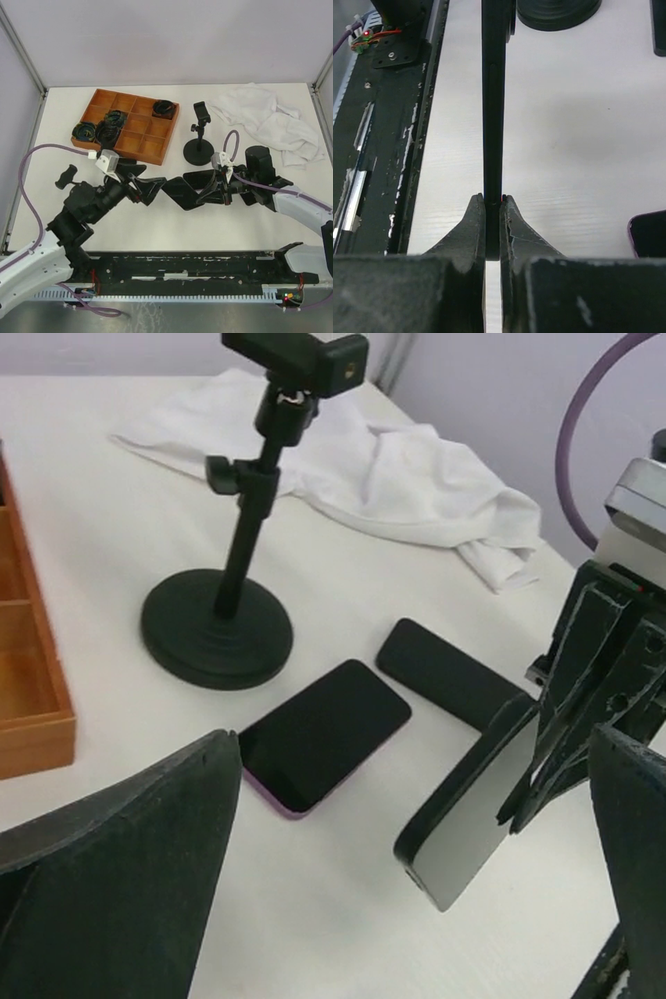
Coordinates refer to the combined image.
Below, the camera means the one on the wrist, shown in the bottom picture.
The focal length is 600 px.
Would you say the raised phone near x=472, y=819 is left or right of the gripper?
Right
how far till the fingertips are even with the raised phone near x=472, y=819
3.0 cm
